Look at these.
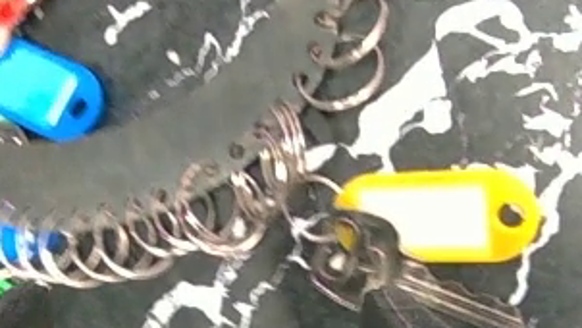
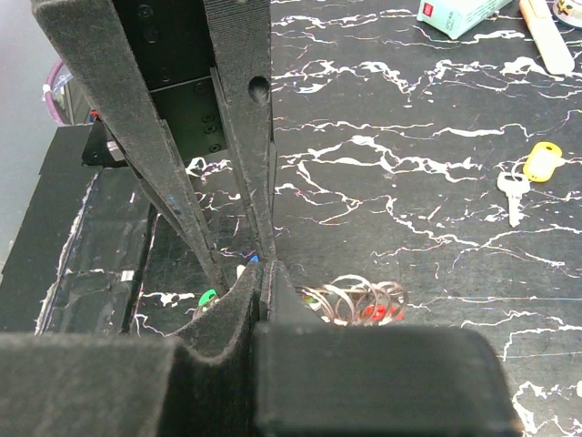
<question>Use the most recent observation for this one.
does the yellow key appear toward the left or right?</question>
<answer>Right.</answer>
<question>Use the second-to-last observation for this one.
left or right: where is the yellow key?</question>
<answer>Right.</answer>
